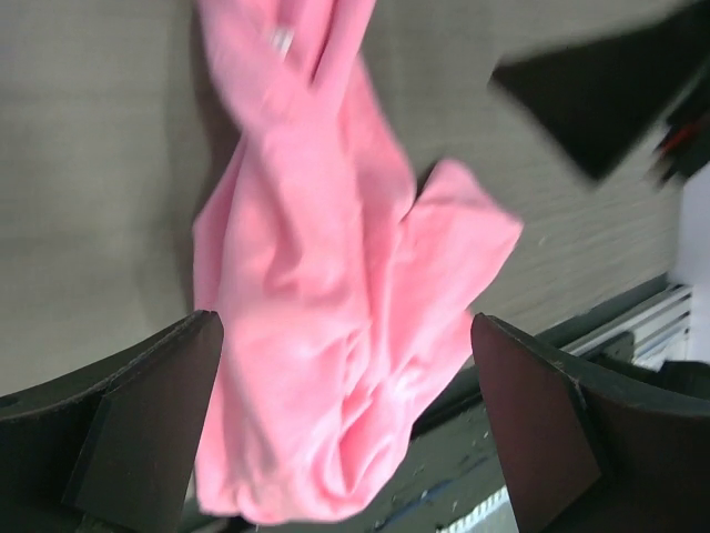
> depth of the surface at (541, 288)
approximately 446 mm
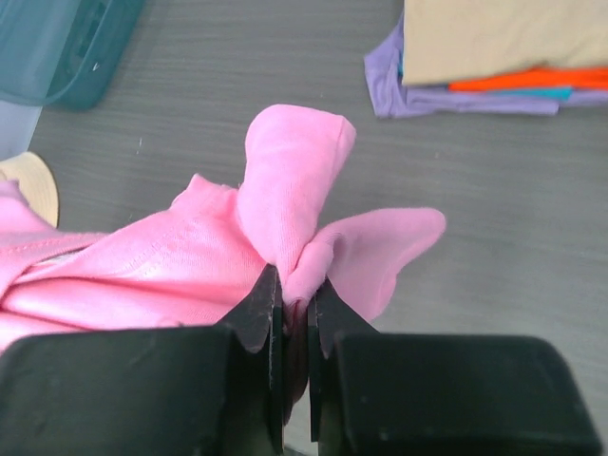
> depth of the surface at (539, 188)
approximately 400 mm
